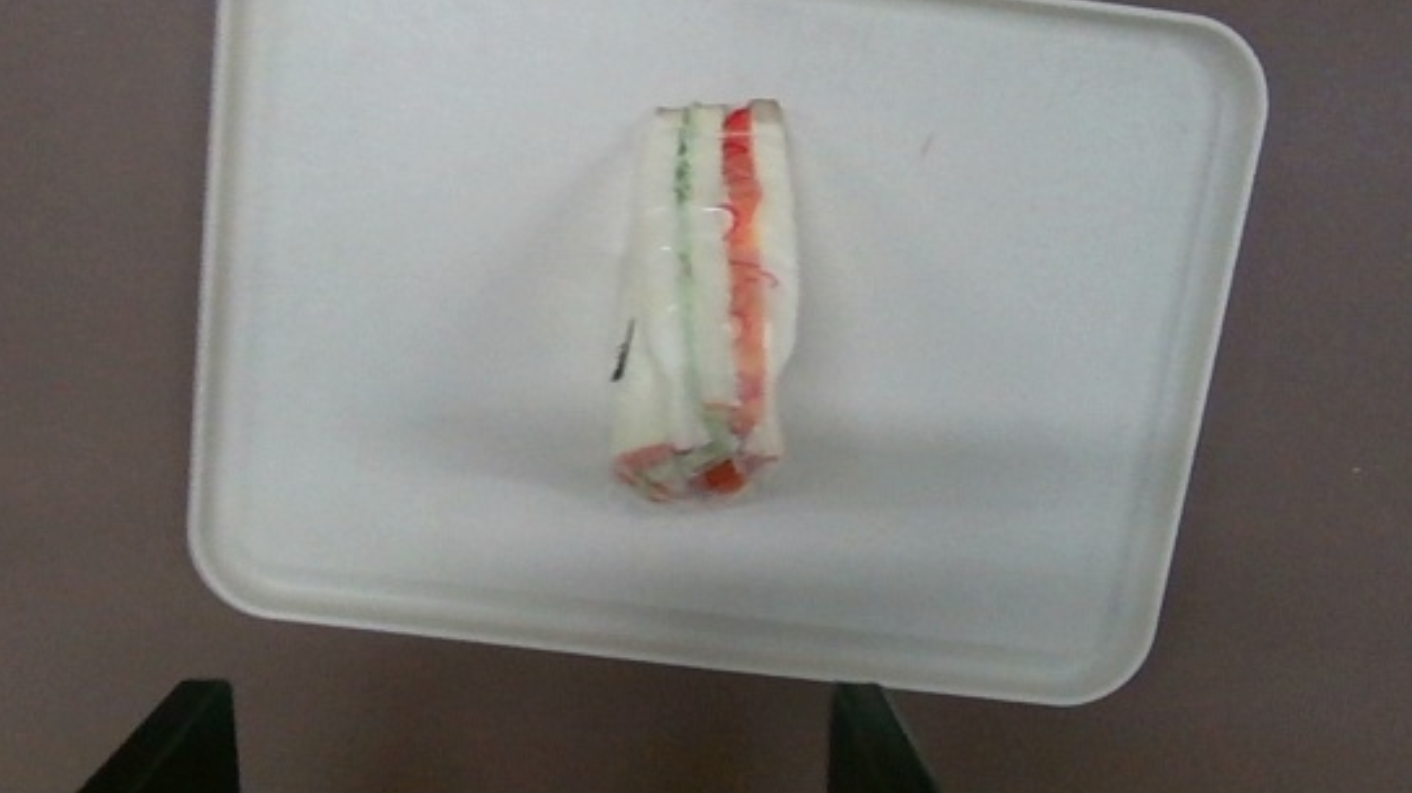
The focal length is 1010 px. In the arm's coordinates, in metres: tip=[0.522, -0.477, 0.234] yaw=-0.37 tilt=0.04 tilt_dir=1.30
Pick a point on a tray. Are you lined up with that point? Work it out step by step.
Tray: at (1028, 165)
Where the gripper would land: (582, 432)
Offset right in the picture ≈ 0.166 m
Offset up in the picture ≈ 0.099 m
Picture right, in the arm's axes = (cos(yaw), sin(yaw)) = (cos(-0.37), sin(-0.37)) = (0.932, -0.362)
Picture up, in the arm's axes = (-sin(yaw), cos(yaw)) = (0.362, 0.932)
Move = offset right * picture right + offset up * picture up = 0.166 * (0.932, -0.362) + 0.099 * (0.362, 0.932) = (0.191, 0.032) m
Goal = tip + move = (0.522, -0.477) + (0.191, 0.032) = (0.713, -0.445) m
Distance to move = sqrt(0.191^2 + 0.032^2) = 0.194 m
Lined up (within 0.02 m)? 0.194 >= 0.02, so no
